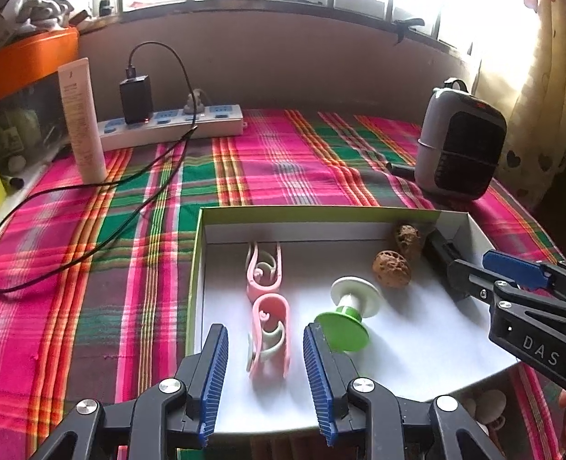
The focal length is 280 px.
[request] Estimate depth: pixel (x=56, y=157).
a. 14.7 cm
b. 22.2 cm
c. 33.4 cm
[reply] c.
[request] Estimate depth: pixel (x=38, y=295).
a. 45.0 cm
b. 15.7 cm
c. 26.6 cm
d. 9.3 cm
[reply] b.
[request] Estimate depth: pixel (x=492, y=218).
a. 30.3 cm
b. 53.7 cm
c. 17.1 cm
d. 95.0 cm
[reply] a.
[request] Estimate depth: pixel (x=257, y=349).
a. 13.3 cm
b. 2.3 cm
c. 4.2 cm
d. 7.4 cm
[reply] a.
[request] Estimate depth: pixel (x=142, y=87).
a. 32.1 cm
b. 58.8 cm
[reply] a.
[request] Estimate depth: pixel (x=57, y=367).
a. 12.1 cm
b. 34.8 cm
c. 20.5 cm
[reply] a.
